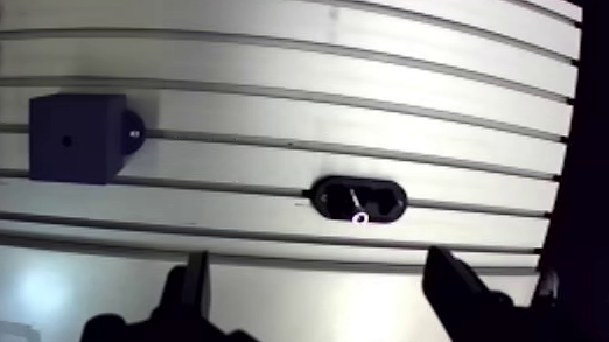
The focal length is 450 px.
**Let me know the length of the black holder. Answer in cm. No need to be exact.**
11 cm

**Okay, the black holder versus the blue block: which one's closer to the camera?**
the blue block

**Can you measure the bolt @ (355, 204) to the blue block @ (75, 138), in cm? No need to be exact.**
27 cm

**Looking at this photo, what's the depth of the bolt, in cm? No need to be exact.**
43 cm

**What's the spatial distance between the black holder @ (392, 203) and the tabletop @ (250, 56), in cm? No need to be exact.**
20 cm

